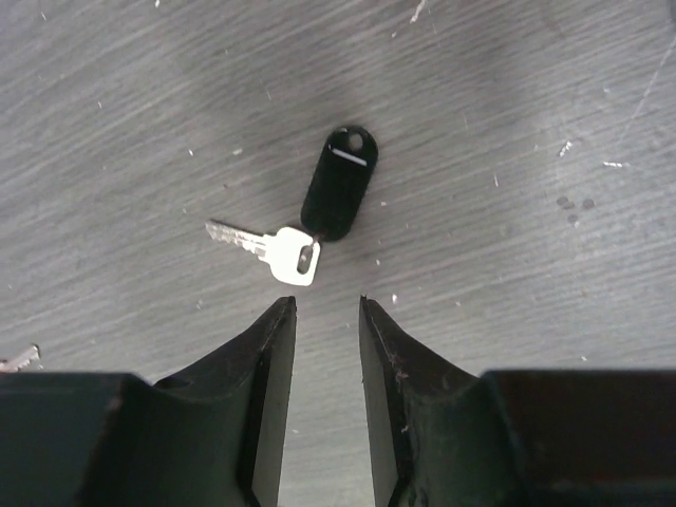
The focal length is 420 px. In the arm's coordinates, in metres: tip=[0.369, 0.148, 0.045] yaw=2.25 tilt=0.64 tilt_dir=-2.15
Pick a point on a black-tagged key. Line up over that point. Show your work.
Black-tagged key: at (349, 158)
Spot straight below the gripper: (344, 279)
Gap right in the picture ≈ 0.002 m
Gap up in the picture ≈ 0.051 m
Picture right, in the arm's axes = (cos(yaw), sin(yaw)) = (cos(2.25), sin(2.25)) = (-0.628, 0.778)
Picture up, in the arm's axes = (-sin(yaw), cos(yaw)) = (-0.778, -0.628)
Move = gap right × picture right + gap up × picture up = 0.002 × (-0.628, 0.778) + 0.051 × (-0.778, -0.628) = (-0.041, -0.030) m
New position = tip + move = (0.369, 0.148) + (-0.041, -0.030) = (0.328, 0.118) m
Length of the move = √((-0.041)² + (-0.030)²) = 0.051 m
Lined up before the move (within 0.02 m)? 0.051 ≥ 0.02, so no
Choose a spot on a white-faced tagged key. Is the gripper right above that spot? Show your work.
White-faced tagged key: at (289, 250)
Spot straight below the gripper: (344, 279)
Gap right in the picture ≈ -0.023 m
Gap up in the picture ≈ 0.012 m
Picture right, in the arm's axes = (cos(yaw), sin(yaw)) = (cos(2.25), sin(2.25)) = (-0.628, 0.778)
Picture up, in the arm's axes = (-sin(yaw), cos(yaw)) = (-0.778, -0.628)
Move = gap right × picture right + gap up × picture up = -0.023 × (-0.628, 0.778) + 0.012 × (-0.778, -0.628) = (0.005, -0.025) m
New position = tip + move = (0.369, 0.148) + (0.005, -0.025) = (0.374, 0.123) m
Length of the move = √(0.005² + (-0.025)²) = 0.025 m
Lined up (within 0.02 m)? 0.025 ≥ 0.02, so no
